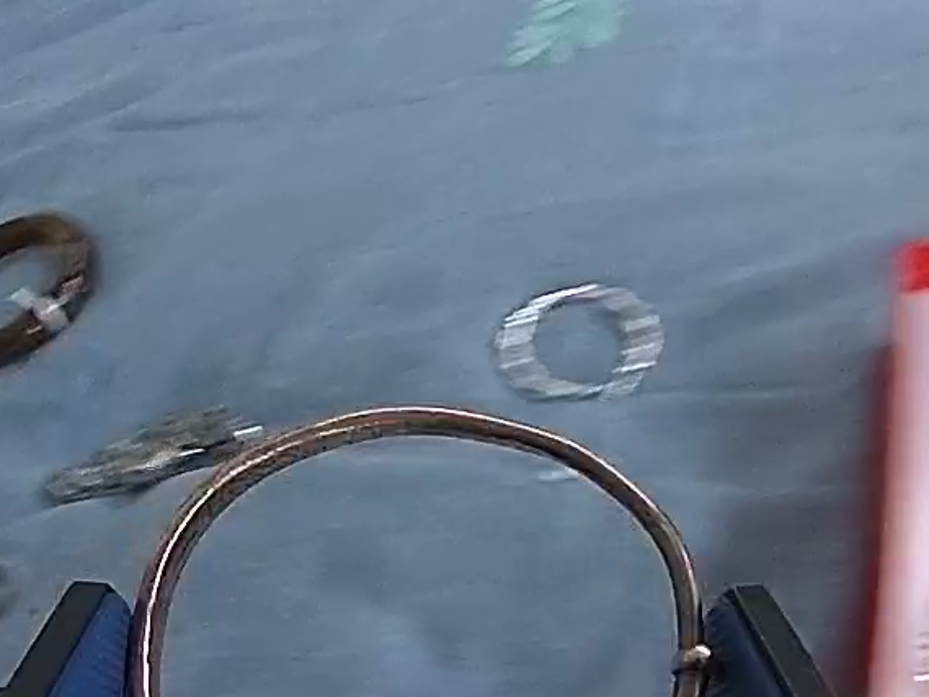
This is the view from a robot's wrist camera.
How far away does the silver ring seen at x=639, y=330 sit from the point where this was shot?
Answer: 28.0 cm
